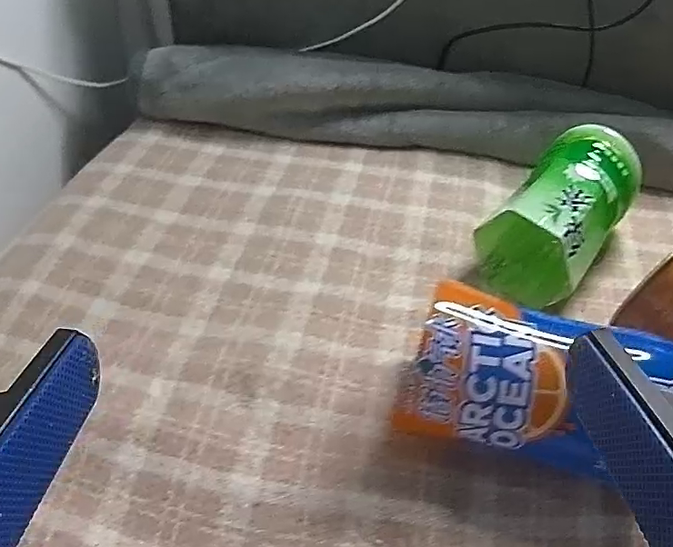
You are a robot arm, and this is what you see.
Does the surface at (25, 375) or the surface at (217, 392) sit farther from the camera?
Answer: the surface at (217, 392)
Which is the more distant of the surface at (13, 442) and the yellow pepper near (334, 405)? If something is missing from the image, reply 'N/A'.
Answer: N/A
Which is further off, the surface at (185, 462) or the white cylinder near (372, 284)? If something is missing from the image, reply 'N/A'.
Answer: N/A
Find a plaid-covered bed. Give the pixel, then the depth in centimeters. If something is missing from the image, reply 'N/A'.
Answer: (208, 277), 29 centimeters
